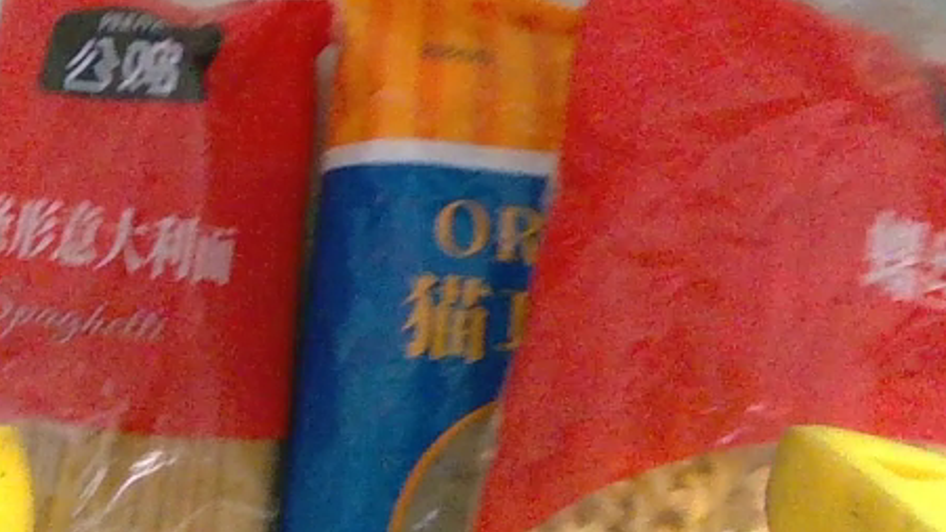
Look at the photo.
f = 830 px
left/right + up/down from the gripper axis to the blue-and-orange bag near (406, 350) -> Right 0.2 centimeters, down 3.4 centimeters
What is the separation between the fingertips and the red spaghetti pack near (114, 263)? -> 8.7 centimeters
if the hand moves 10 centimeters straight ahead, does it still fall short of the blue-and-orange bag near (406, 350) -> No
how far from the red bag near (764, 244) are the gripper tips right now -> 7.5 centimeters
